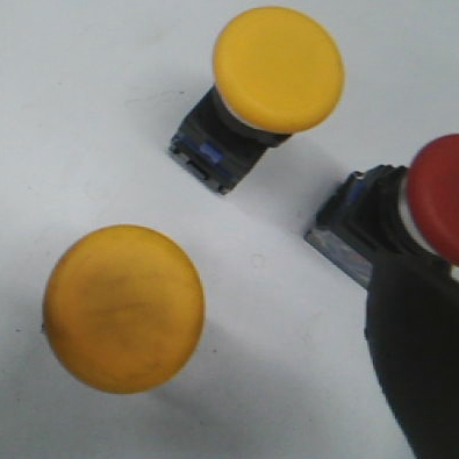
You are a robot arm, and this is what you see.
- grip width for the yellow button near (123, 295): 38 millimeters
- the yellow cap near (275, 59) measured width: 36 millimeters
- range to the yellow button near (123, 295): 133 millimeters
